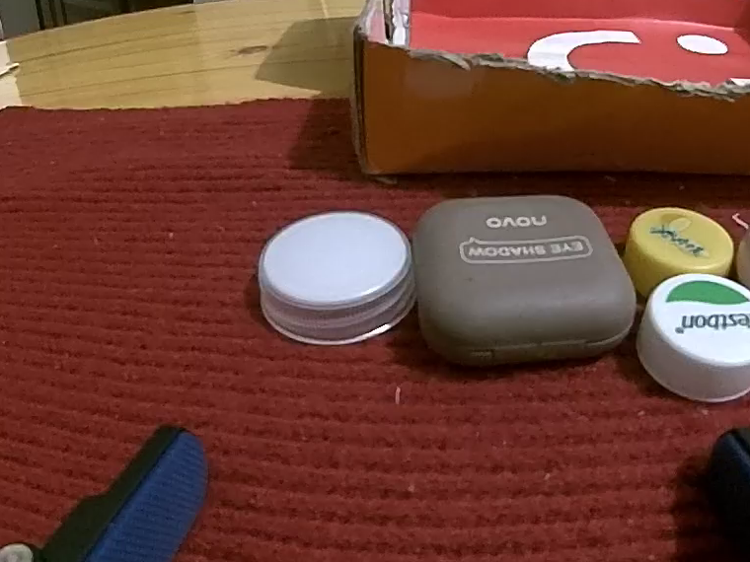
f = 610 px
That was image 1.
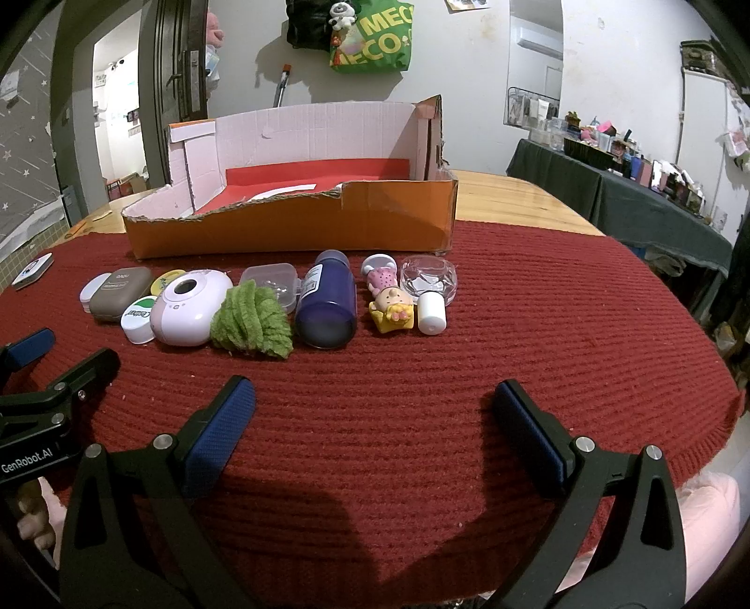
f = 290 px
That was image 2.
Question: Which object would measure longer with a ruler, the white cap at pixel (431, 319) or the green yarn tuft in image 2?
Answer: the green yarn tuft

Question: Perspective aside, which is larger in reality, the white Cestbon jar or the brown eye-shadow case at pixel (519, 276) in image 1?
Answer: the brown eye-shadow case

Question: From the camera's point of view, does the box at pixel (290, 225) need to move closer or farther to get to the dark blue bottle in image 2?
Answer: closer

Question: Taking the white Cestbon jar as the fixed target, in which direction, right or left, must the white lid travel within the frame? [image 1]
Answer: right

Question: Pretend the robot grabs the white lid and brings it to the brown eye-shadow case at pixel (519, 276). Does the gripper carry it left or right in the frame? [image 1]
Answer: right

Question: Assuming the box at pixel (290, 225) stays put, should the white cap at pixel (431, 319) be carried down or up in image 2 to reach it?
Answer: up

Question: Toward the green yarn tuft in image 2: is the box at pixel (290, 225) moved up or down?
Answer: down

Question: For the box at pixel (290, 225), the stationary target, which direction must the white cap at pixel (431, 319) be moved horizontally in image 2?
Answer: left

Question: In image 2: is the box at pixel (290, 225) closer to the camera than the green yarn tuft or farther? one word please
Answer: farther

